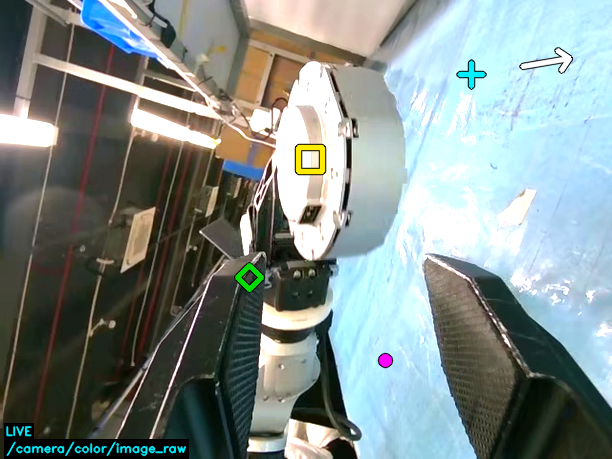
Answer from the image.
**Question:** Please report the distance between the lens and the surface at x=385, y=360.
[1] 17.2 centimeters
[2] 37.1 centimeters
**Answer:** 2

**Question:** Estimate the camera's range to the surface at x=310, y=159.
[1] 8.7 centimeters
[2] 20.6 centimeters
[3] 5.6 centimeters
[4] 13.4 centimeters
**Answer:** 4

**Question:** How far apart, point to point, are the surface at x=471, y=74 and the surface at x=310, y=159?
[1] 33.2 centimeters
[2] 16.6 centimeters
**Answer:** 1

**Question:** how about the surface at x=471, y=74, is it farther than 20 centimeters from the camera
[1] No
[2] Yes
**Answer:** 2

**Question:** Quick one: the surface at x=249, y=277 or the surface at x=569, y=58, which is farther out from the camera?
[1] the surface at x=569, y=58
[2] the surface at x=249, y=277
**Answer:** 1

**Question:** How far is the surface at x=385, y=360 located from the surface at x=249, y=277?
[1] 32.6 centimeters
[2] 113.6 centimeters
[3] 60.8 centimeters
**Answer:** 1

